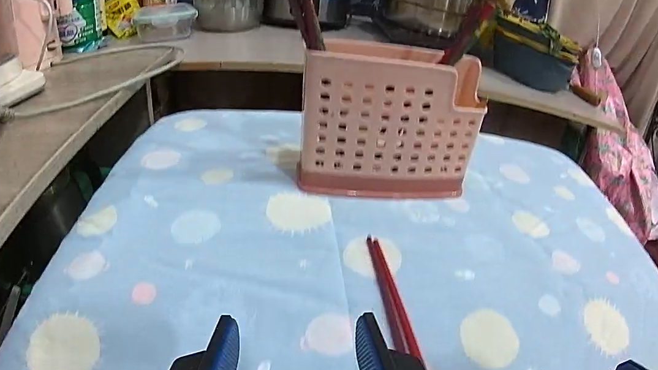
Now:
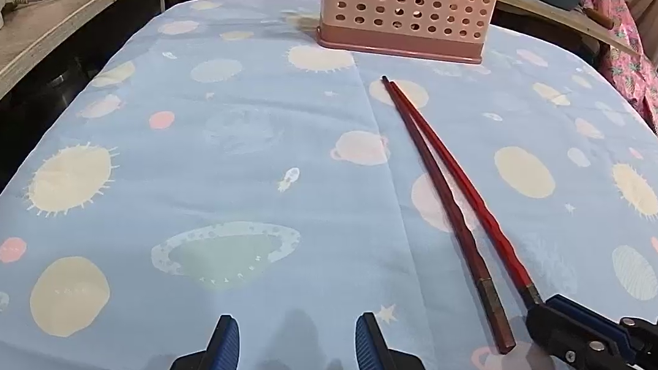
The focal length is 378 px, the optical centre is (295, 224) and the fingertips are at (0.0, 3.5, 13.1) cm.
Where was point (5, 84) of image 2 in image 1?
out of view
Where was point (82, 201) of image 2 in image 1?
out of view
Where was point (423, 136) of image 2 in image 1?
[394, 309]
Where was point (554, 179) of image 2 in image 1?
[519, 339]
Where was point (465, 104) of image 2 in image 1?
[439, 261]
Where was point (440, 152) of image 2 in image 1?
[406, 331]
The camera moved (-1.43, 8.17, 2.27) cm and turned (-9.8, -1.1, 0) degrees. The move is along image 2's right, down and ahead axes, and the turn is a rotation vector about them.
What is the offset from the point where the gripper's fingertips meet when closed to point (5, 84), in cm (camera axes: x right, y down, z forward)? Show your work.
In image 1: out of view, so can't triangulate
Depth by eye: about 20.2 cm
Right of the camera: about -21.4 cm
Down from the camera: about -10.3 cm
Offset = (right, down, depth) - fingertips = (-21.4, -10.3, 20.2) - (0.0, 3.5, 13.1) = (-21.4, -13.8, 7.1) cm
Would the fingertips close on that exact spot? no
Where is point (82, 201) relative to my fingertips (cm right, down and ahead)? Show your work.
In image 1: out of view, so can't triangulate
Depth by eye: about 20.4 cm
Right of the camera: about -13.0 cm
Down from the camera: about -1.4 cm
Offset = (right, down, depth) - fingertips = (-13.0, -1.4, 20.4) - (0.0, 3.5, 13.1) = (-13.0, -4.9, 7.3) cm
Would the fingertips close on that exact spot? no
